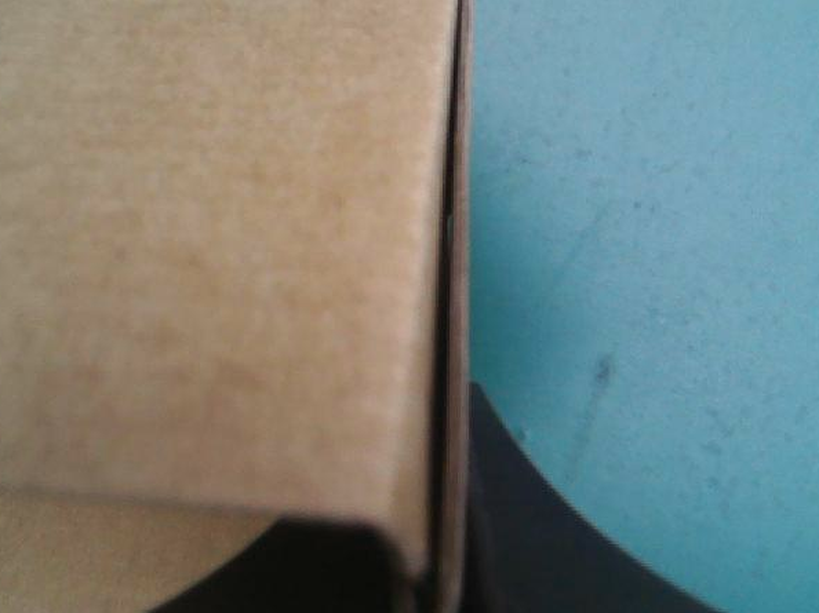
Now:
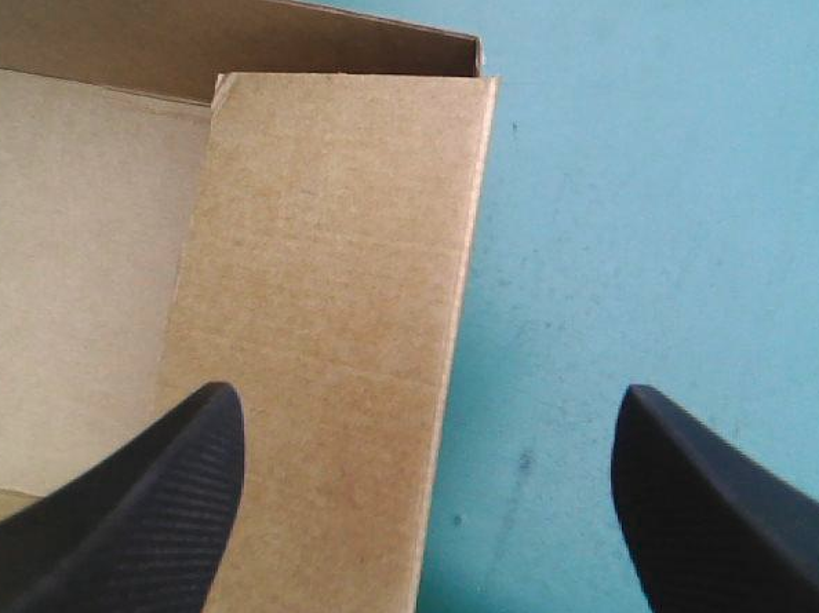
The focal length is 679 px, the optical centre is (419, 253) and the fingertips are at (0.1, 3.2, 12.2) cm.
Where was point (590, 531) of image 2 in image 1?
[682, 453]
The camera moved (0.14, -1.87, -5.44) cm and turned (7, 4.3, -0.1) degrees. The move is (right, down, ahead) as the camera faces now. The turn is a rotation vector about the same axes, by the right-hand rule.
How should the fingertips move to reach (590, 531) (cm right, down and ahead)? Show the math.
Match in image 1: (682, 453)
Lens distortion: small
Without the rotation = (682, 453) rotated by (-7, -4.3, 0.1) degrees = (635, 541)
Parallax in x = 635 - 590 = 45 px
Pixels from centre = 635 - 419 = 216 px
Depth = (focal length * move right - pixels from centre * move ahead) / parallax = (679 * 0.14 - 216 * (-5.44)) / 45 = (95.06 - (-1175.04)) / 45 = 1270.1 / 45 = 28.2 cm
Right of the camera = (x - centre x) * depth / focal length = (590 - 419) * 28.2 / 679 = 7.1 cm
Down from the camera = (y - centre y) * depth / focal length = (531 - 253) * 28.2 / 679 = 11.5 cm
Offset = (right, down, depth) - fingertips = (7.1, 11.5, 28.2) - (0.1, 3.2, 12.2) = (7.0, 8.3, 16.0) cm
Would closing now pinch that exact spot? no
